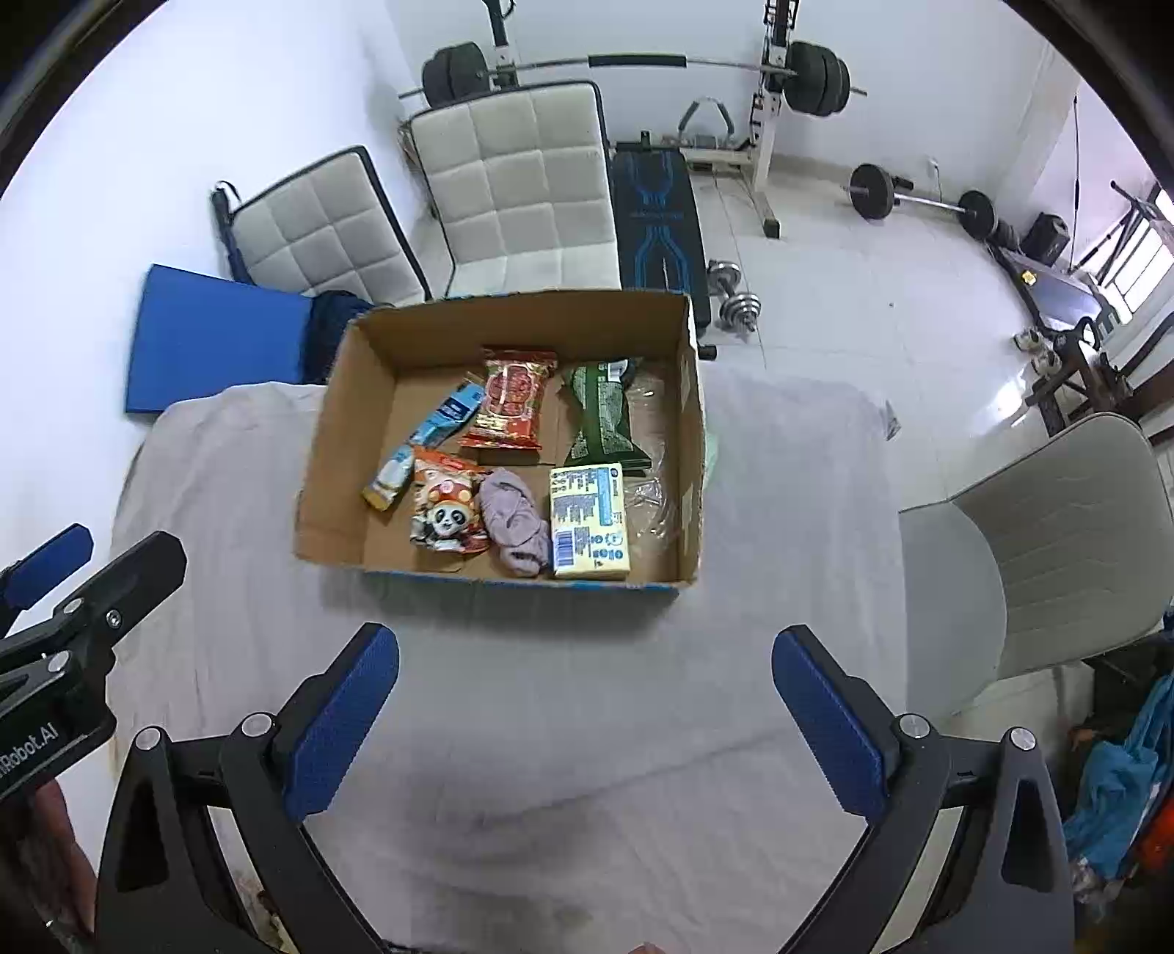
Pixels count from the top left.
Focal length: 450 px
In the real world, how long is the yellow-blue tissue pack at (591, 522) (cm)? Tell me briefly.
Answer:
The estimated length of the yellow-blue tissue pack at (591, 522) is 9.5 centimetres.
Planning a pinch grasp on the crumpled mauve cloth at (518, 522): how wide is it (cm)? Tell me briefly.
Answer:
The real-world width of the crumpled mauve cloth at (518, 522) is close to 5.0 centimetres.
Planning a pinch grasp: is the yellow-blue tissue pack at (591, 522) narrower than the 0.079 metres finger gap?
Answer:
Yes.
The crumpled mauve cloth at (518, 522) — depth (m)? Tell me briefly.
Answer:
The z-distance from the camera to the crumpled mauve cloth at (518, 522) is 0.383 metres.
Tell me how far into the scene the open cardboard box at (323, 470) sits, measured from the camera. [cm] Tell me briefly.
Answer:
The distance between the lens and the open cardboard box at (323, 470) is 37.1 centimetres.
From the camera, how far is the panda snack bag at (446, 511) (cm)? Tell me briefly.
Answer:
The range from the camera to the panda snack bag at (446, 511) is 39.3 centimetres.
